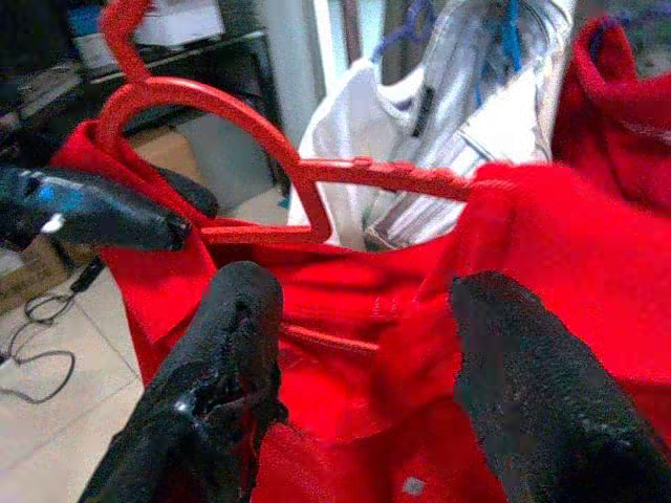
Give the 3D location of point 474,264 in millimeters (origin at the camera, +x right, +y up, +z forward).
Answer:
(41, -5, 125)

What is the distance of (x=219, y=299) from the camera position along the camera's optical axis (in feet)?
0.254

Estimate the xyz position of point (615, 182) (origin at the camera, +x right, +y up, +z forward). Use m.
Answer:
(0.255, 0.059, 0.384)

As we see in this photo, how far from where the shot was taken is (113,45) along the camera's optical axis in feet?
0.364

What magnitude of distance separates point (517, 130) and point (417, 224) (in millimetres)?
122

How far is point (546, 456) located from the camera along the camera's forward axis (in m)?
0.061

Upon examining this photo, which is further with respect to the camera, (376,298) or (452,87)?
(452,87)

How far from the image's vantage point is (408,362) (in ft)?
0.531

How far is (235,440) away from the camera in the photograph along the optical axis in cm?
6.3

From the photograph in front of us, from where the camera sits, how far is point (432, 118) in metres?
0.508

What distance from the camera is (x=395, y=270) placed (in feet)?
0.511

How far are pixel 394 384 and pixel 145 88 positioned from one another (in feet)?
0.455

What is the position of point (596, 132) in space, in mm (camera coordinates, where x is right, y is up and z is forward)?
(245, 109, 398)

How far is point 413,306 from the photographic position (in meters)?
0.152

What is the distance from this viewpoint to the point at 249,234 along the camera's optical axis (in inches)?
5.96

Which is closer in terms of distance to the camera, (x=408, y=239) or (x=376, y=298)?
(x=376, y=298)

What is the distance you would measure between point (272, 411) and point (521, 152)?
301 mm

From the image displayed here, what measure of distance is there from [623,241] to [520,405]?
0.062m

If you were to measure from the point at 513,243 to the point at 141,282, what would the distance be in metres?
0.139

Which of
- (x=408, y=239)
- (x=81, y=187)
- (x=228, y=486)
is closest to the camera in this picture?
(x=228, y=486)

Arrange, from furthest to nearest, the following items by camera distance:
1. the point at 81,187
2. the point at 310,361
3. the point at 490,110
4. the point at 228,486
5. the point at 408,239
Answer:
the point at 408,239 → the point at 490,110 → the point at 310,361 → the point at 81,187 → the point at 228,486

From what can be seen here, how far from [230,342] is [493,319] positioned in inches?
1.90

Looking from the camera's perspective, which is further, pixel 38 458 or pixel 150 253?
pixel 38 458
